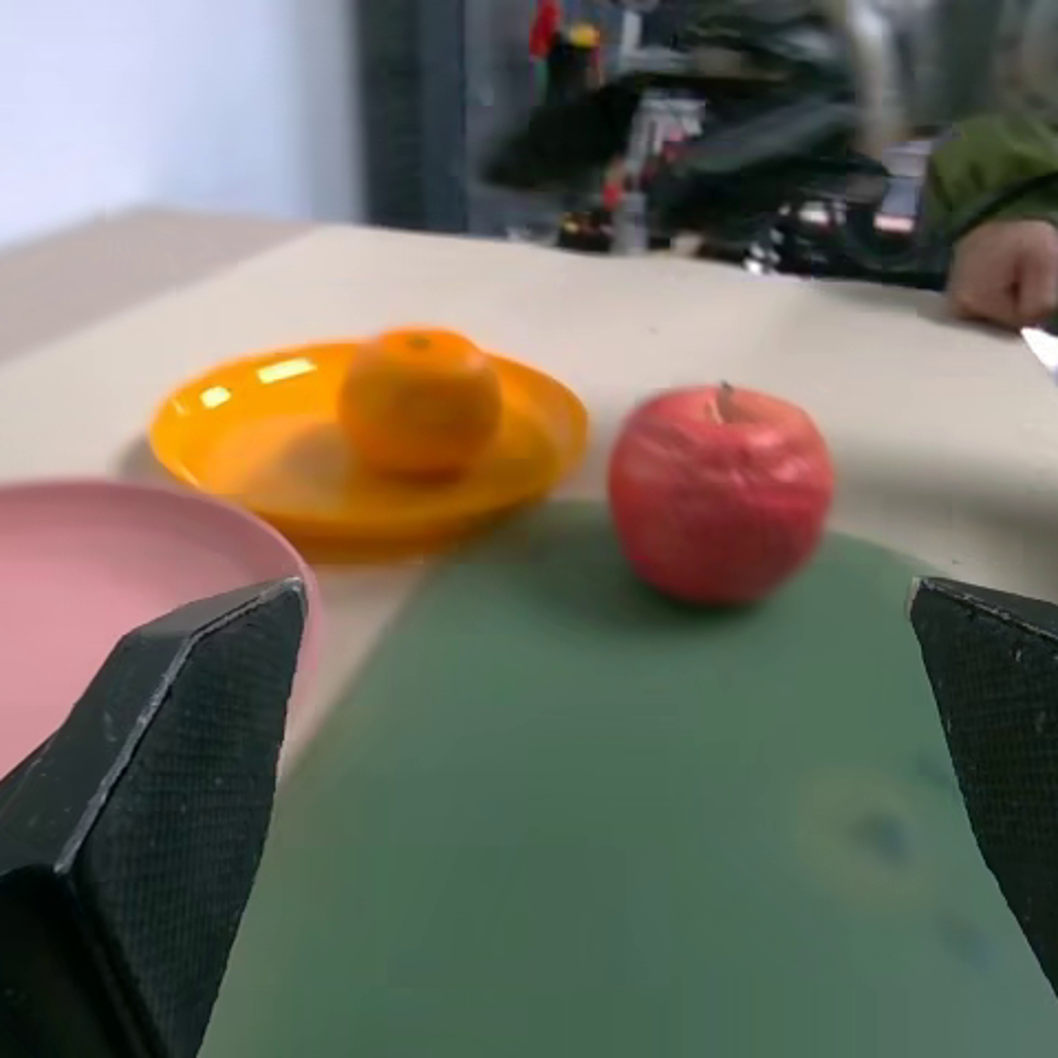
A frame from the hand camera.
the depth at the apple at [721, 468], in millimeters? 283 millimeters
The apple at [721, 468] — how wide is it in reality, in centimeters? 7.6 centimeters
